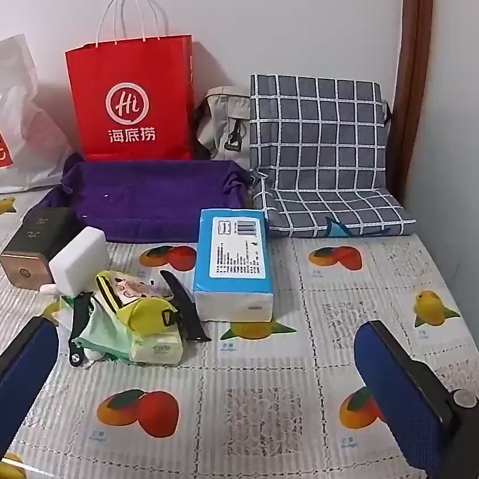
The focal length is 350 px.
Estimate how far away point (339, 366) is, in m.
0.343
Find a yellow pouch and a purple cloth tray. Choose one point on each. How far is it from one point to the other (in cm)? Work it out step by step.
Yellow pouch: pixel (138, 302), depth ~ 34.6 cm
Purple cloth tray: pixel (131, 200), depth ~ 62.6 cm
Offset across the image ~ 13.8 cm
Depth offset = 62.6 - 34.6 = 28.0 cm
Straight-line distance = sqrt(offset across the image**2 + depth offset**2) = sqrt(13.8**2 + 28.0**2) = 31.2 cm
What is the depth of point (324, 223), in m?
0.521
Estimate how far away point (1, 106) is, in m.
0.544
